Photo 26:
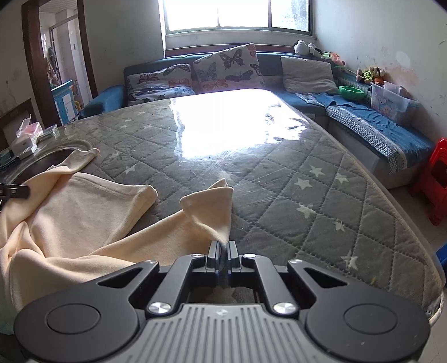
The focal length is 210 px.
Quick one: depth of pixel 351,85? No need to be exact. Approximately 1.8m.
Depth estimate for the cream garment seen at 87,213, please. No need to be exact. Its depth is about 0.2m.
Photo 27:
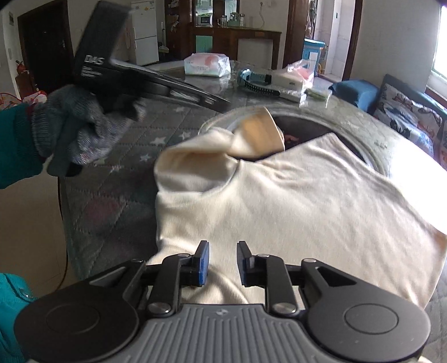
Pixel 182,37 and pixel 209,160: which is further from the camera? My answer is pixel 182,37.
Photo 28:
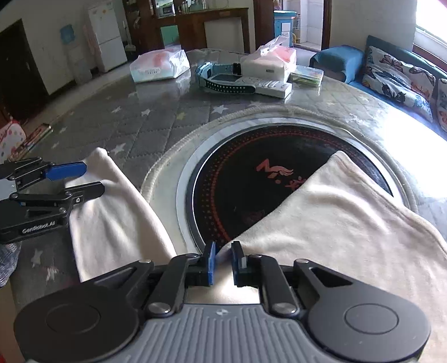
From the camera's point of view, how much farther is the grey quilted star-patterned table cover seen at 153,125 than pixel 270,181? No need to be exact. The grey quilted star-patterned table cover seen at 153,125 is farther by 0.1m.
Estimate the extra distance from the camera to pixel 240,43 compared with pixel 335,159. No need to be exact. Roughly 1.9m.
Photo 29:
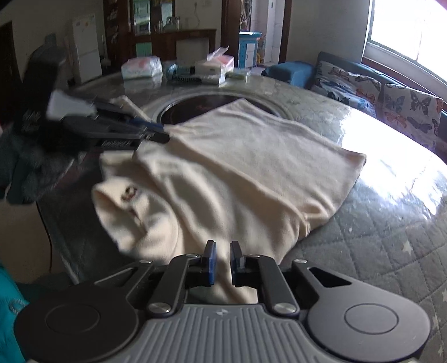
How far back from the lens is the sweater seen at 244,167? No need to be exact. Estimated at 0.3m.
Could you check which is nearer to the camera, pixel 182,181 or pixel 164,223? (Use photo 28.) Pixel 164,223 sits closer.
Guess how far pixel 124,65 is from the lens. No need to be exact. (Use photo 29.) Depth: 0.6m.
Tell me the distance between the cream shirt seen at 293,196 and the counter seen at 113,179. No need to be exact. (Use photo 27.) It's about 0.2m.
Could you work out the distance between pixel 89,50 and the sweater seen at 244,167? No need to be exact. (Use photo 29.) Looks like 4.5m.
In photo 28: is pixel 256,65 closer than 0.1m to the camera no
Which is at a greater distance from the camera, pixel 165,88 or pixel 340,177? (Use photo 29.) That would be pixel 165,88.
